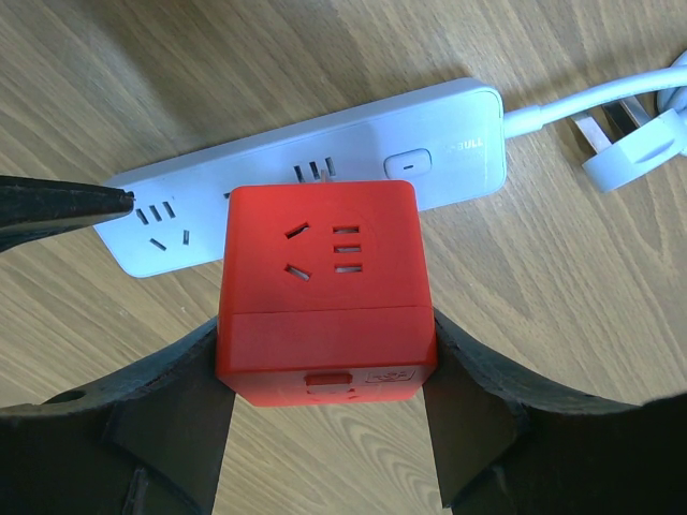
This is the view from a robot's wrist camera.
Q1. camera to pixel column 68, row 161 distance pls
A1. 0.195 metres

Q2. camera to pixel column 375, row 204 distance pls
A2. 0.130 metres

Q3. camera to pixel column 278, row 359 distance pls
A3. 0.110 metres

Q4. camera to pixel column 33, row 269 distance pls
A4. 0.226 metres

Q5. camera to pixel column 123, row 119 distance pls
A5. 0.185 metres

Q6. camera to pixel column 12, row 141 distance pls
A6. 0.191 metres

